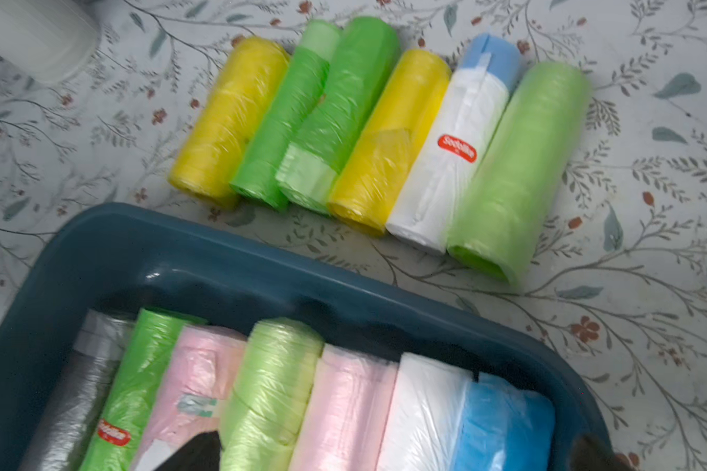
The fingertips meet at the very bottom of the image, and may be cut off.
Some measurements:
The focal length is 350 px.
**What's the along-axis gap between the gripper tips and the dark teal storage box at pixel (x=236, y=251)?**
Roughly 12.4 cm.

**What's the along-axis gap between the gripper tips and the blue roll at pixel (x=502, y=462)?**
Roughly 4.9 cm.

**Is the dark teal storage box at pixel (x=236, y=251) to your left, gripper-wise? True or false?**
True.

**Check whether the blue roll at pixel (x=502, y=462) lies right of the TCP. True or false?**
True.

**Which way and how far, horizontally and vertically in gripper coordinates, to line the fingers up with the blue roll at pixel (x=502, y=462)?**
5.1 cm to the right, then 7.4 cm down.

